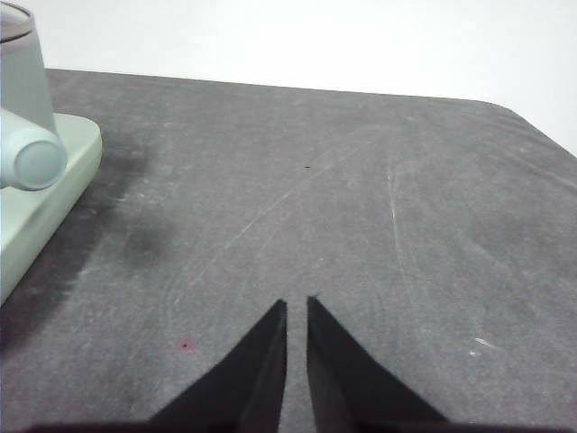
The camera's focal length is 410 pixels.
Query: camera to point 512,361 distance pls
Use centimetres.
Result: 25.8
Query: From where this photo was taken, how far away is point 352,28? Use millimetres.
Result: 637
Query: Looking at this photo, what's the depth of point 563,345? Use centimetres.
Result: 27.3
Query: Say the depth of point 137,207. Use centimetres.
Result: 35.4
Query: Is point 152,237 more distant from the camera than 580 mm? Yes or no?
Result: no
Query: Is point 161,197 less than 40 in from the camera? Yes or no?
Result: yes
